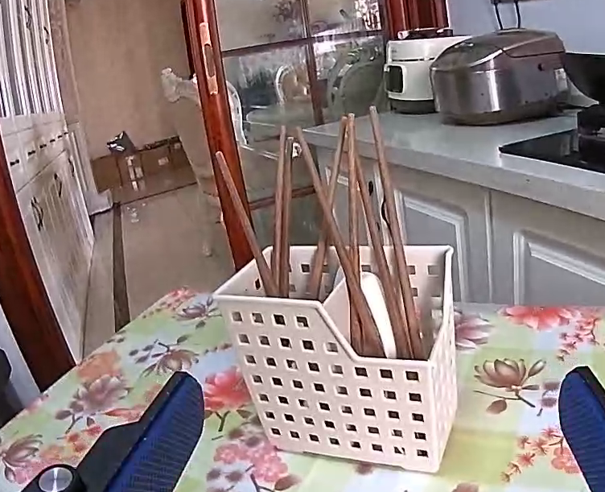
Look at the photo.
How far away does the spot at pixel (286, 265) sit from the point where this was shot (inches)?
15 in
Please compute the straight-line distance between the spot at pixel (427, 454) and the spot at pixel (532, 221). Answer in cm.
51 cm
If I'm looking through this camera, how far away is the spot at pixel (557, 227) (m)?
0.66 m
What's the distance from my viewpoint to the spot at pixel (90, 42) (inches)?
204 in
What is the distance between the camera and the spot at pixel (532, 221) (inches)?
28 in
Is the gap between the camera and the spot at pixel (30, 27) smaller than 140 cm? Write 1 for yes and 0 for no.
0
